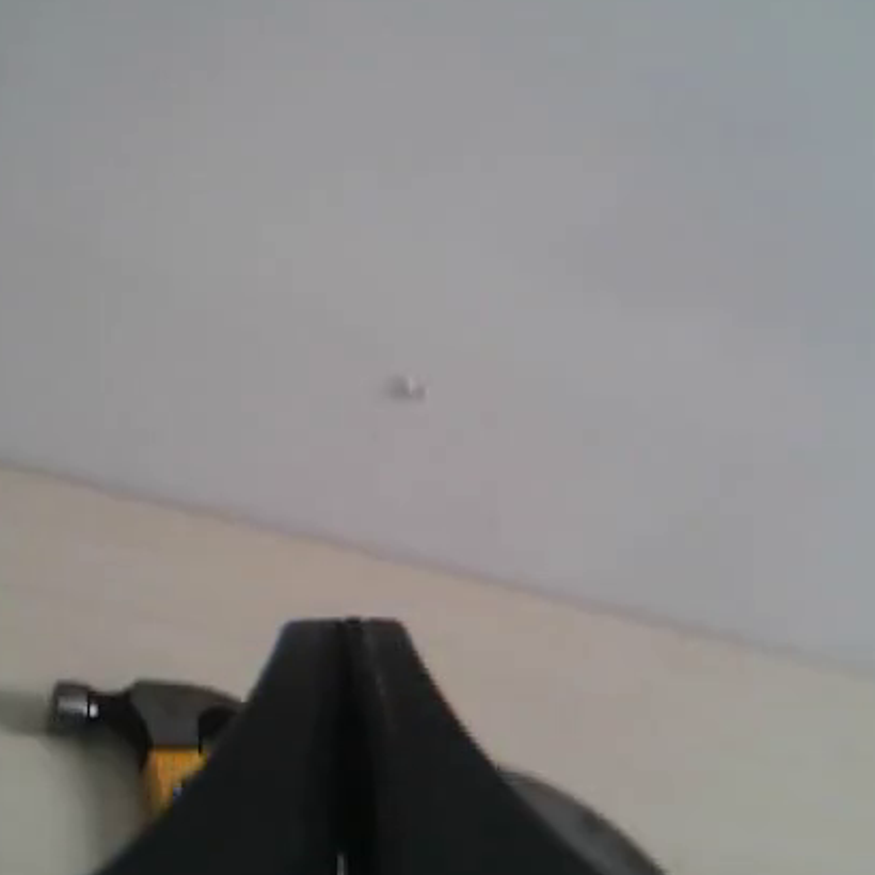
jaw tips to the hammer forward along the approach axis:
29.1 centimetres
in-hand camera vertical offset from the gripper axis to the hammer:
down 21.9 centimetres
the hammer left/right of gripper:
left
